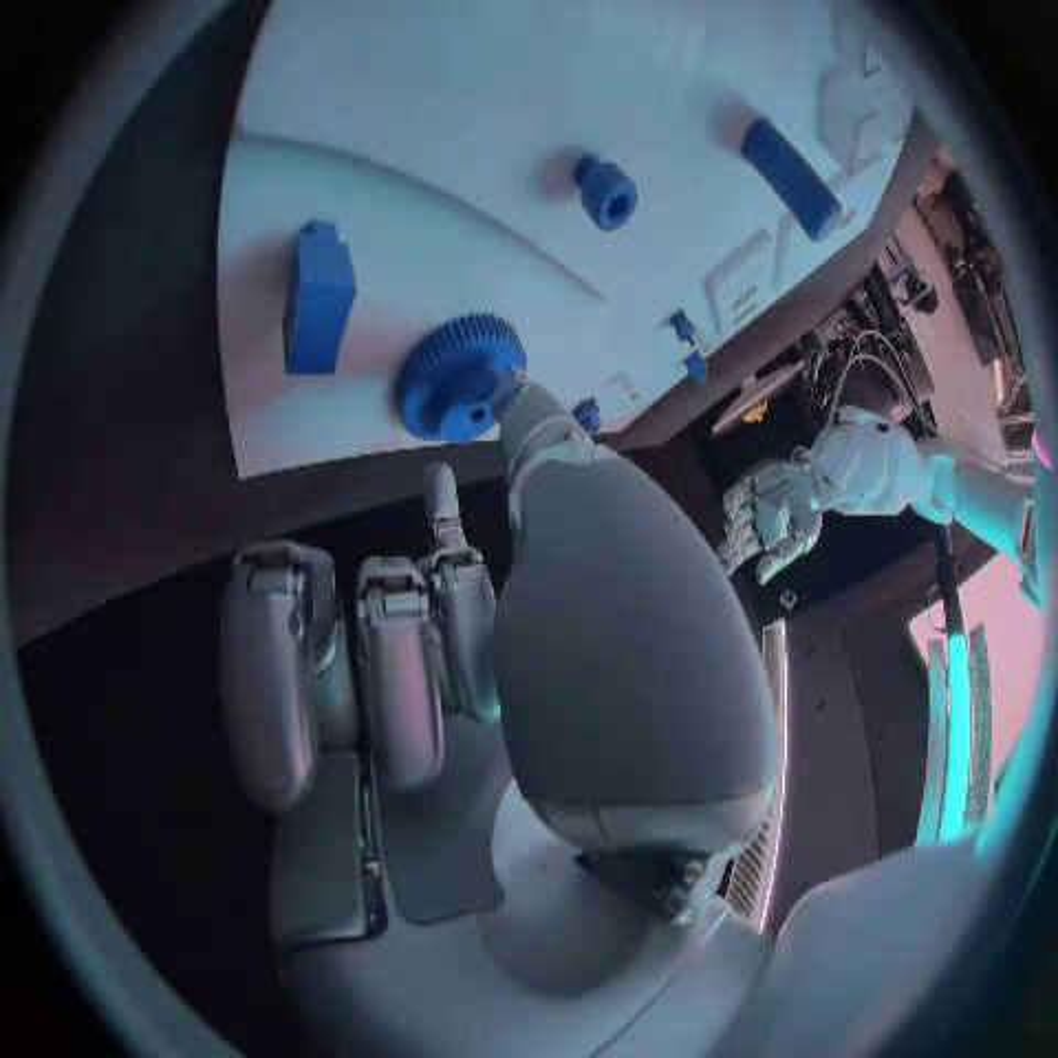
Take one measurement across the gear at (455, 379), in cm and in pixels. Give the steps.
Physical size ≈ 5.2 cm
Edges: (420, 437), (494, 316)
Size in the image = √((494 - 420)² + (437 - 316)²) = 142 px
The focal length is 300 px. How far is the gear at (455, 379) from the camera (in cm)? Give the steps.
Depth = focal length × physical size / size in the image = 300 × 5.2 / 142 = 11.0 cm
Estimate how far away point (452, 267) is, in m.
0.08
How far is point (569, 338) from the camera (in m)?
0.14
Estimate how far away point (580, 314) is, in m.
0.13
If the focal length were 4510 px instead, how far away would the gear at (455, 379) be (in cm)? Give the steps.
Depth = focal length × physical size / size in the image = 4510 × 5.2 / 142 = 165.2 cm
